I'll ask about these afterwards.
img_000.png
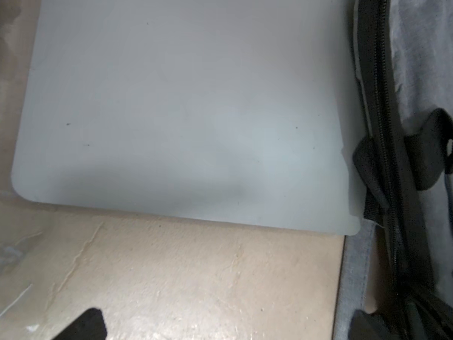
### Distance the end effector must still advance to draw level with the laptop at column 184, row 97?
7.5 cm or so.

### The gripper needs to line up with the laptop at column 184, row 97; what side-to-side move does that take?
2.5 cm left, approximately.

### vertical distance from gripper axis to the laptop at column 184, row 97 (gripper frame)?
About 6.5 cm up.

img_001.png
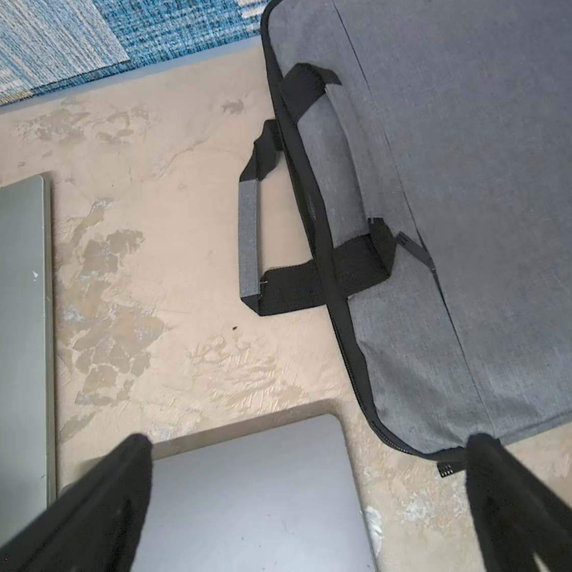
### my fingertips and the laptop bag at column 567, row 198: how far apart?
Roughly 26.0 cm.

